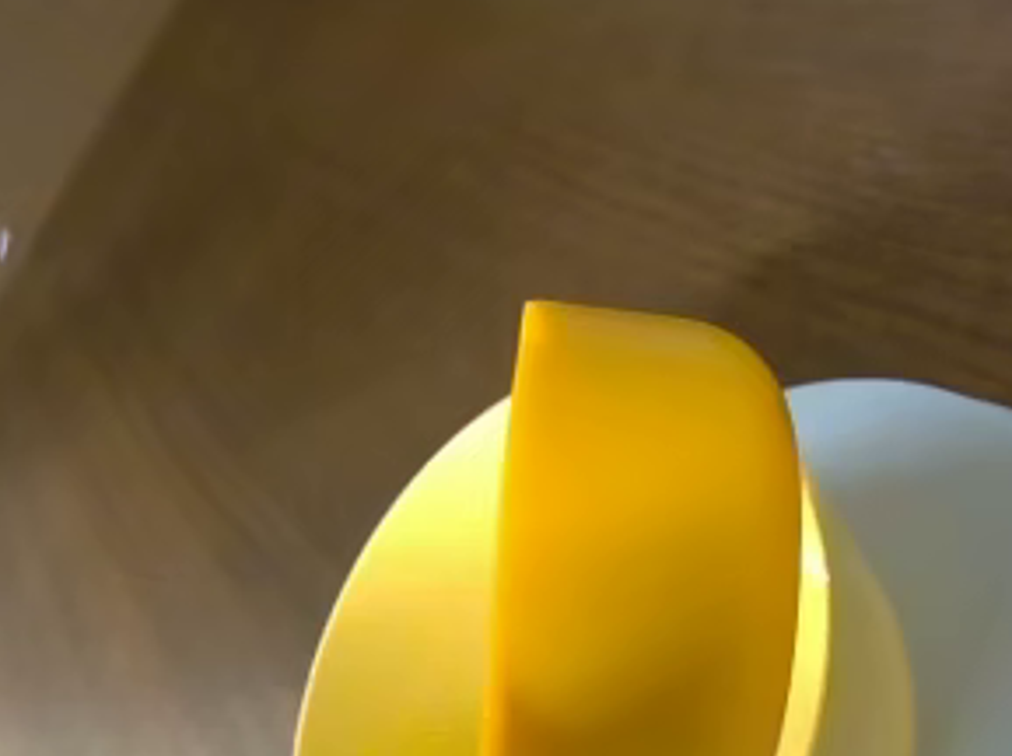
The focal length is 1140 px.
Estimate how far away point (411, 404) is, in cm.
40.2
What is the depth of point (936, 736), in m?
0.180
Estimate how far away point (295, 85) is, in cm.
60.3
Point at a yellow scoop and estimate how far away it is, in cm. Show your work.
Position in the image: (646, 519)
Edges: (493, 587), (797, 608)
Span in pixels = sqrt((797 - 493)**2 + (608 - 587)**2) = 305 px
Actual span ~ 3.0 cm
Distance = focal length * actual span / span in pixels = 1140 * 3.0 / 305 = 11.2 cm
